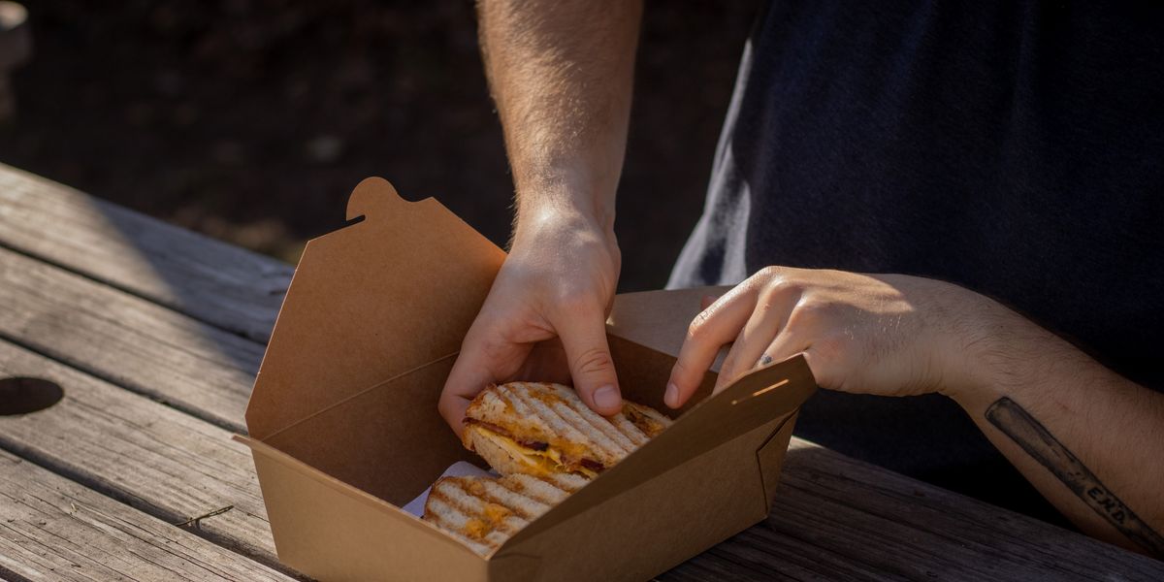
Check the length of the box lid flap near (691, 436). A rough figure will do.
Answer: Approximately 180 millimetres.
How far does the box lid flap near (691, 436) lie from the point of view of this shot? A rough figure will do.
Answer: Approximately 850 millimetres.
